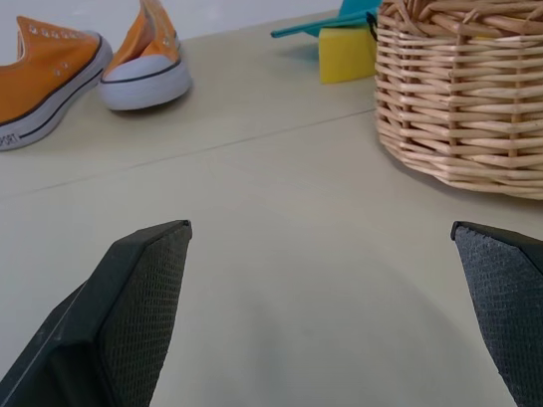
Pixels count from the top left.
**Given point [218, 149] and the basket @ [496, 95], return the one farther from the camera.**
point [218, 149]

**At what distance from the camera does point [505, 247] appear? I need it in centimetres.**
7.8

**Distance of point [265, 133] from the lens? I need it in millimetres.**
340

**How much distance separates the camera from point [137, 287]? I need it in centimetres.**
7.2

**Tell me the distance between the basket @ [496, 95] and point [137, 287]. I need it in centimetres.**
19.8

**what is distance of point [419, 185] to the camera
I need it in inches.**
9.8

